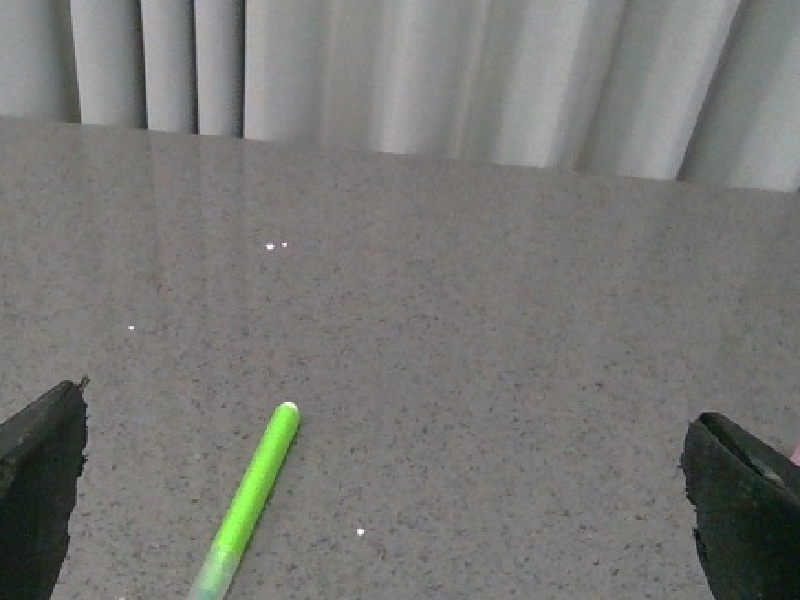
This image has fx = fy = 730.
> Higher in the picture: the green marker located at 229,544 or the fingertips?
the fingertips
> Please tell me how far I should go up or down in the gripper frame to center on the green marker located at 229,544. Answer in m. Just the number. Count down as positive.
0.211
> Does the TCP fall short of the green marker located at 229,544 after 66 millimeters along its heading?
yes
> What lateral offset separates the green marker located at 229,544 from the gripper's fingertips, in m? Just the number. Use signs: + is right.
-0.048
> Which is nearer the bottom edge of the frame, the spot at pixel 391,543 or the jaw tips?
the spot at pixel 391,543
